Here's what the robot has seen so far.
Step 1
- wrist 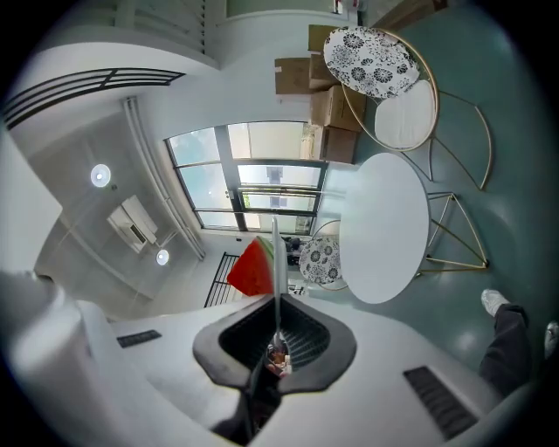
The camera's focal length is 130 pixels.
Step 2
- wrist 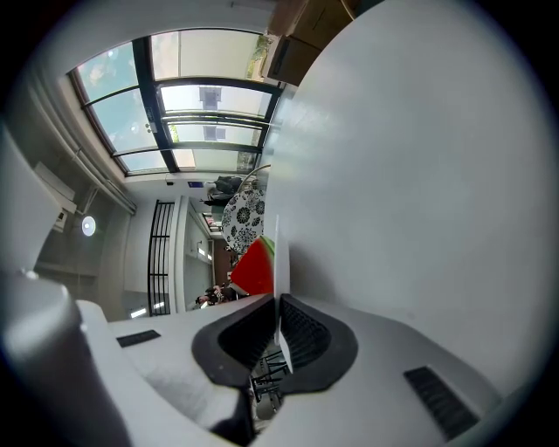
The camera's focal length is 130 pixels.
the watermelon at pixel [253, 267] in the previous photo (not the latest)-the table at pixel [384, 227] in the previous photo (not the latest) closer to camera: the watermelon
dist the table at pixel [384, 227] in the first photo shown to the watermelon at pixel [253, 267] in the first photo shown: 0.37 m
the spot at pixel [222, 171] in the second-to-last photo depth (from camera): 3.25 m
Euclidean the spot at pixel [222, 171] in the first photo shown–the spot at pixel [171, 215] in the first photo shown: 2.21 m
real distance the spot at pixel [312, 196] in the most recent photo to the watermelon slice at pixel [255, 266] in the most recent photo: 0.10 m
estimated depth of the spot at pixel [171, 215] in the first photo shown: 3.46 m
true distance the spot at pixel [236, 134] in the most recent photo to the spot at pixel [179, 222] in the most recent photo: 3.06 m
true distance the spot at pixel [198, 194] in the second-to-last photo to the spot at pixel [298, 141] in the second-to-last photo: 3.39 m
